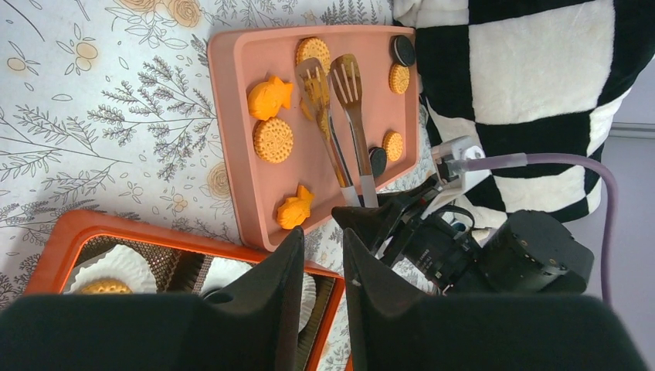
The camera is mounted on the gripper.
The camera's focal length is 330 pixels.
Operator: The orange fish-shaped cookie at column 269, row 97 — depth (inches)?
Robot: 13.0 inches
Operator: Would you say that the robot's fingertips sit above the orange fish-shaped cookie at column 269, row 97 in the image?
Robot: No
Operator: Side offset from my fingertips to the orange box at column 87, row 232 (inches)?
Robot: Left by 6.3 inches
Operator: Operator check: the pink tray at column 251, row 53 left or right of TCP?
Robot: Left
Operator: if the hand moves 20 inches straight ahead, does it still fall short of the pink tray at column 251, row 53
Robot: No
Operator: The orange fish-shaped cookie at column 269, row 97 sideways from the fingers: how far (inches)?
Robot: Left by 2.3 inches
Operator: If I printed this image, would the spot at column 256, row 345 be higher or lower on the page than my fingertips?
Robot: Lower
